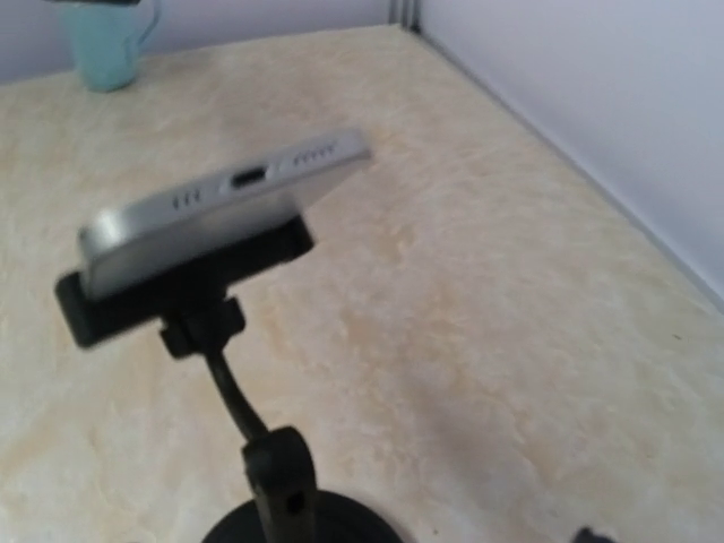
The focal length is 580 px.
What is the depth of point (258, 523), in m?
0.272
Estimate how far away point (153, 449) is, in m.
0.309
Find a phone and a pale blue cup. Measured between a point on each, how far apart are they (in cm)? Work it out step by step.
Phone: pixel (131, 243), depth ≈ 11.0 cm
Pale blue cup: pixel (106, 39), depth ≈ 57.6 cm
Offset in the image plane ≈ 33.8 cm
Depth offset = 57.6 − 11.0 = 46.6 cm
Distance = √(offset in the image plane² + depth offset²) = √(33.8² + 46.6²) = 57.6 cm
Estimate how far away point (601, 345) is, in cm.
37.9
